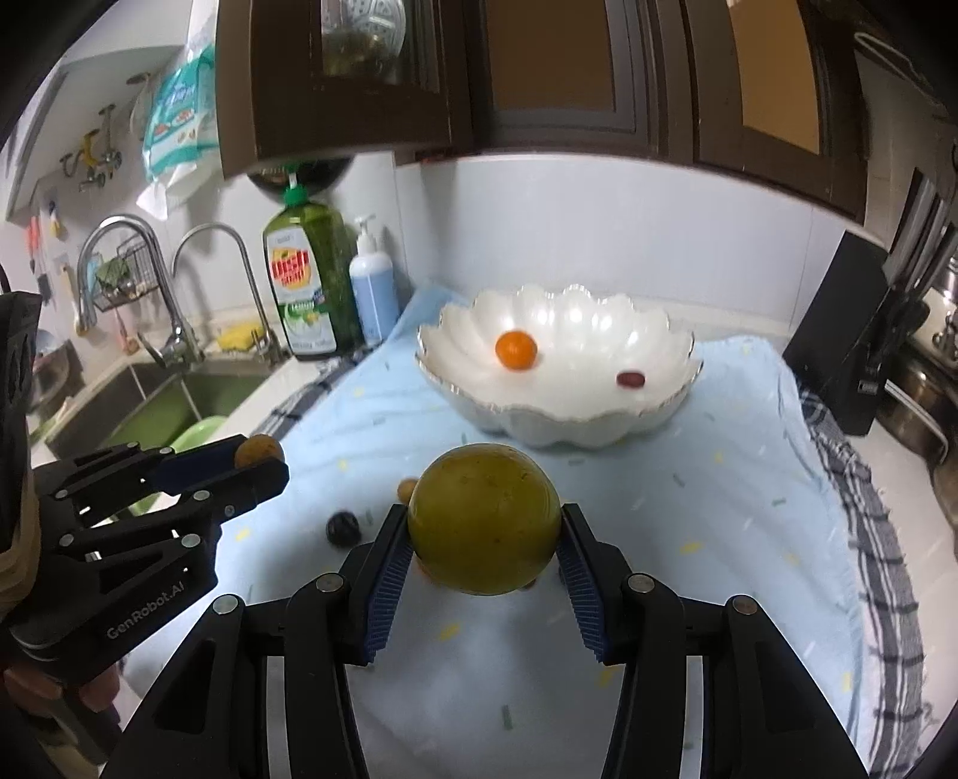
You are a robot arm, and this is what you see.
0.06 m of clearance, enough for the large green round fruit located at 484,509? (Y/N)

Y

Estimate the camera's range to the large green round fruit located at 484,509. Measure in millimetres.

Maybe 94 mm.

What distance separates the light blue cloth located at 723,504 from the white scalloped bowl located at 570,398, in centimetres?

About 18.5 cm apart.

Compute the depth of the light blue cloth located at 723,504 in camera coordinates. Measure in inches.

Its depth is about 9.8 in.

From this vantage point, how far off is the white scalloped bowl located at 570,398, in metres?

0.370 m or so.

